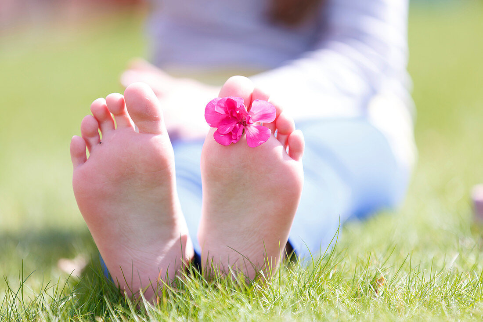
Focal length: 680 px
- how much deeper in the frame is pixel (191, 196) than the pink flower at pixel (239, 120)
(a) 11.2 cm (b) 5.3 cm (c) 23.6 cm
- (a) 11.2 cm
- Let me know the depth of pixel (230, 180).
(a) 41.5 cm (b) 71.5 cm
- (b) 71.5 cm
- What is the distance between pixel (191, 196) and the pink flower at pixel (239, 120), measured point to point?
(a) 15.1 cm (b) 28.9 cm
- (a) 15.1 cm
